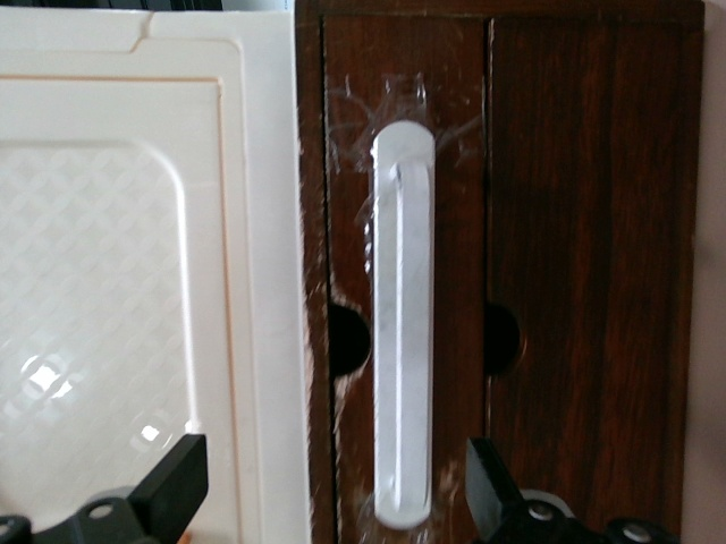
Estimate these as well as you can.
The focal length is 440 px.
<question>Estimate how far from the lens the point at (19, 266) is. (in centimetres)</question>
<answer>23.1</answer>
<question>Tell me how far into the scene the point at (698, 40) sits, measured from the camera. (in centimetres)</question>
<answer>22.3</answer>
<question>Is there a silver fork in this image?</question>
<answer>No.</answer>
<question>Depth of the handle from the viewer? (in centimetres)</question>
<answer>21.8</answer>
